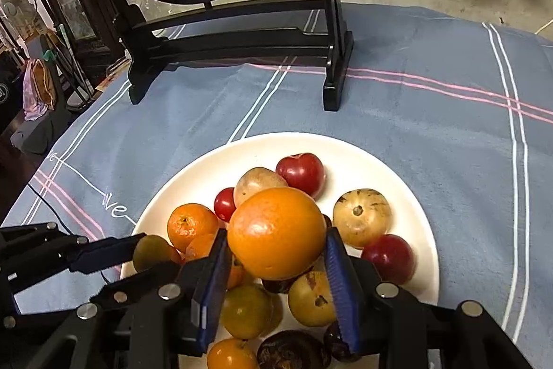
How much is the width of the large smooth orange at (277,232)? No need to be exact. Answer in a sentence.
From the image, the width of the large smooth orange at (277,232) is estimated at 36 mm.
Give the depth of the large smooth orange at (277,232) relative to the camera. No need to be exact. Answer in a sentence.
The distance between the lens and the large smooth orange at (277,232) is 102 mm.
